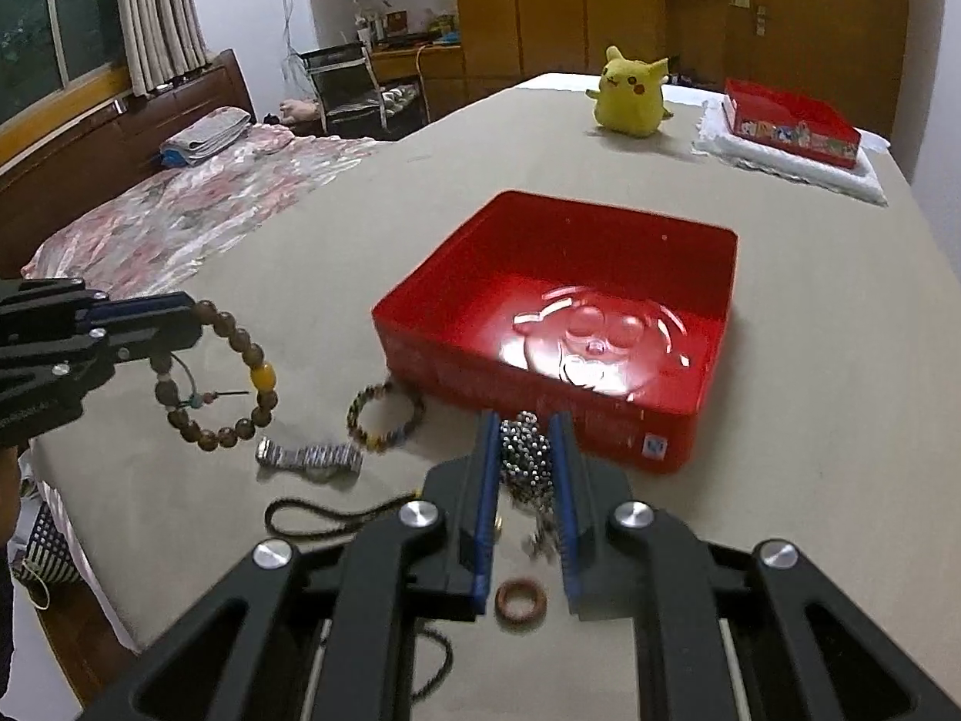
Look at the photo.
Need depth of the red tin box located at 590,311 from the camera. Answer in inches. approx. 17.1 in
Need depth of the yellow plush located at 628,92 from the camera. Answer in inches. approx. 28.9 in
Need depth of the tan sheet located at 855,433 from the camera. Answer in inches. approx. 11.8 in
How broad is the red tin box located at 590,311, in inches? approx. 10.5 in
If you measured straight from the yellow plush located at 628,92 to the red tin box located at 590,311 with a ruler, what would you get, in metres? approx. 0.492 m
